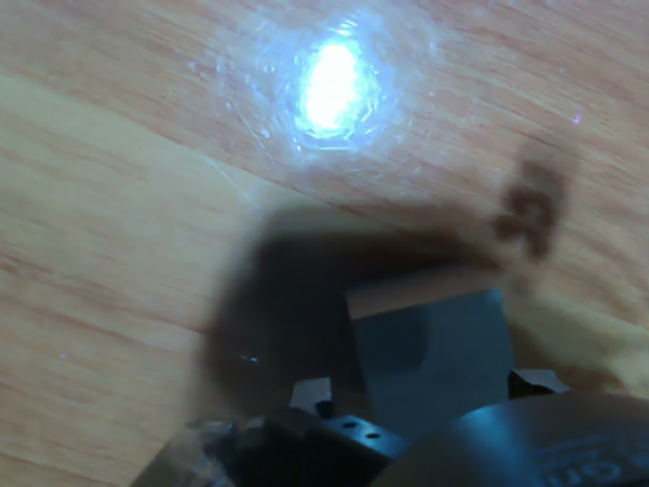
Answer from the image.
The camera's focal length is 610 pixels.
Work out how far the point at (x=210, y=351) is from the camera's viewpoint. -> It's 0.31 metres away.
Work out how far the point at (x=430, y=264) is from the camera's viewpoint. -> It's 0.30 metres away.
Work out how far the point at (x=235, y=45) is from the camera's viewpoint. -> It's 0.29 metres away.
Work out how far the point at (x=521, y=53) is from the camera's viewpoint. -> It's 0.29 metres away.
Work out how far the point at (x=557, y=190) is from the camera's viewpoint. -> It's 0.30 metres away.
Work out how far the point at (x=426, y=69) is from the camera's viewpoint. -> It's 0.29 metres away.
